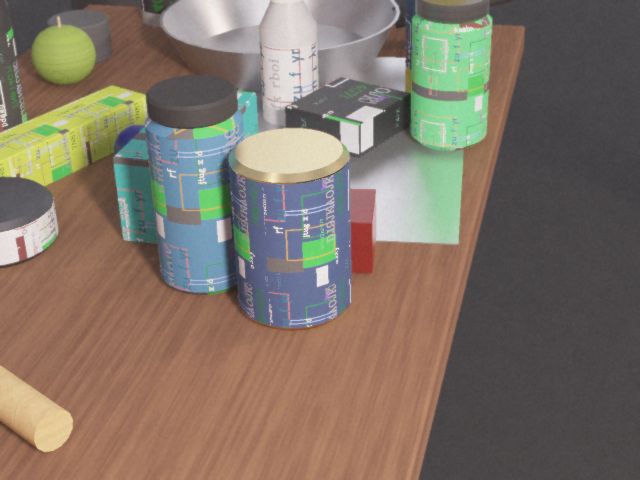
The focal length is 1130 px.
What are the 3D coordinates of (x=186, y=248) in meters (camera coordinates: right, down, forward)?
(-0.086, 0.005, 0.728)

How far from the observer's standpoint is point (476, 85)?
910 millimetres

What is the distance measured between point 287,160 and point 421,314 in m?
0.137

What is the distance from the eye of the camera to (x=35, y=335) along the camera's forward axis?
71.4 centimetres

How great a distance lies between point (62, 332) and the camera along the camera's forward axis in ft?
2.351

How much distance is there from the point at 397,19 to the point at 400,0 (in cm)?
296.4

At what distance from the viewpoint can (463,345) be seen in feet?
6.932

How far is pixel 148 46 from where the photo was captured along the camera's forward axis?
1.190 m

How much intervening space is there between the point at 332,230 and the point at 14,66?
0.369 meters

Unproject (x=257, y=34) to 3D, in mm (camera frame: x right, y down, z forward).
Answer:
(-67, -219, 1199)

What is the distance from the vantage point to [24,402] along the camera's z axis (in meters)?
0.612

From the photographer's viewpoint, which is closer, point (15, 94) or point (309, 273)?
point (309, 273)

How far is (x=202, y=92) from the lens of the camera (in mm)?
703

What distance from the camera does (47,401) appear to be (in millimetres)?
614

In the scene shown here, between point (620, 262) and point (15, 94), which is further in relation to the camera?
point (620, 262)

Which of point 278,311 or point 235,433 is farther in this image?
point 278,311

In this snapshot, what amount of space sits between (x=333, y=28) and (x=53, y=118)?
1.270 ft
